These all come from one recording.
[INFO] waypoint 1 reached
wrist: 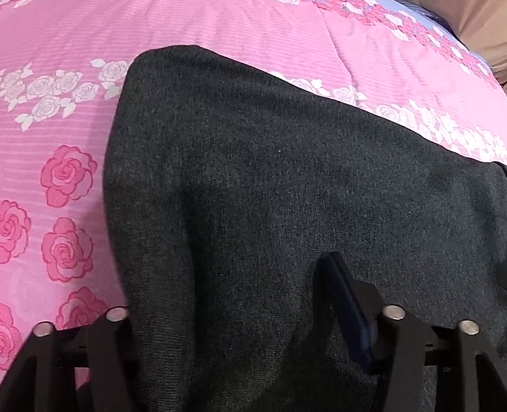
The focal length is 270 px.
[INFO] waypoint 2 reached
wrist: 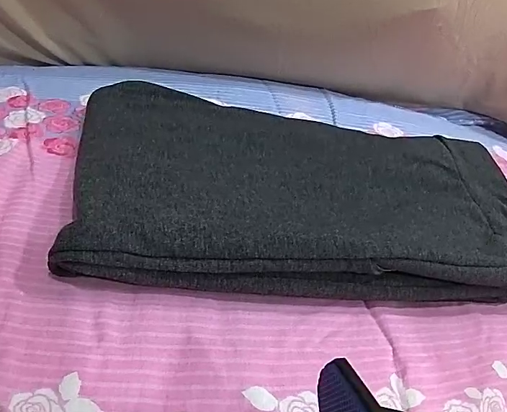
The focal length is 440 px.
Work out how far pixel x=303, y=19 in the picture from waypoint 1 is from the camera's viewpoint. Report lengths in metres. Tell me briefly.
That's 0.248 m.
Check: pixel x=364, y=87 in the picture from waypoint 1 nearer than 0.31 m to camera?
yes
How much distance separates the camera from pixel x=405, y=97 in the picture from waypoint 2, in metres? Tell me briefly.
Looks like 0.520 m.
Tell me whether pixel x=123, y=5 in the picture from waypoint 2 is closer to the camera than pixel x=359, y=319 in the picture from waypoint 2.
no
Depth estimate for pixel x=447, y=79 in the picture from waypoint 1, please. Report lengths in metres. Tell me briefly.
It's about 0.290 m away.
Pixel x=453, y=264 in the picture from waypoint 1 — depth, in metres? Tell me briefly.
The depth is 0.126 m.
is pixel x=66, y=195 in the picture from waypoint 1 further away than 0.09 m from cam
yes
